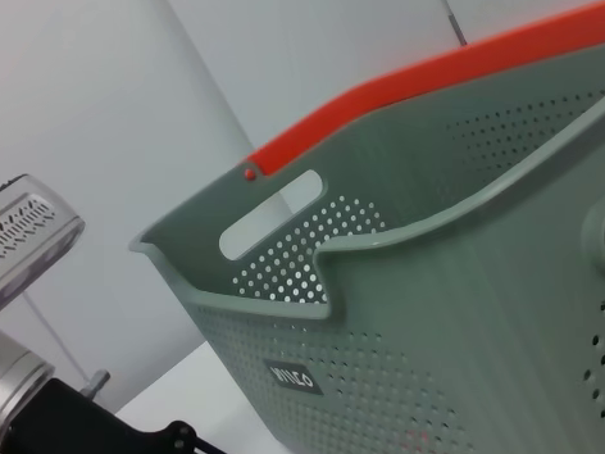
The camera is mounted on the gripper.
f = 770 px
How far does pixel (69, 146) lie from the point of view of this shot? Measure in centimeters. Just the number. -> 82.4
What distance is there between pixel (254, 39) and pixel (582, 393)? Measure in centimeters. Just the number. -> 51.7
Straight-line distance, pixel (280, 416) to pixel (474, 395)? Measure in centimeters. Just the number. -> 22.5
Need the closer of pixel (582, 393) and pixel (167, 121) to the camera. -> pixel (582, 393)
